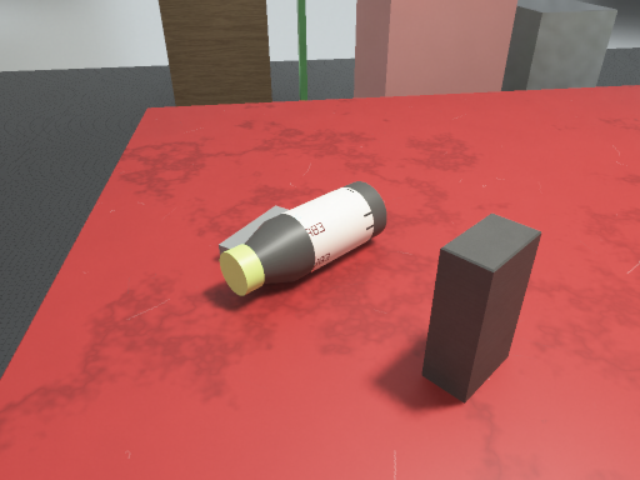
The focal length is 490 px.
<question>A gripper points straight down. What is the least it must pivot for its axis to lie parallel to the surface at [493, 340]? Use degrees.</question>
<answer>0°</answer>
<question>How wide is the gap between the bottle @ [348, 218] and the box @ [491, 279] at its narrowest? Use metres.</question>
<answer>0.098 m</answer>
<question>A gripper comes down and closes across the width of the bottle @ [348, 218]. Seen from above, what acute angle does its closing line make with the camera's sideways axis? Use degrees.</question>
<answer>47°</answer>
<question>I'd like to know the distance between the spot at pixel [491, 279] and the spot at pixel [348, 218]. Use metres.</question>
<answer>0.145 m</answer>
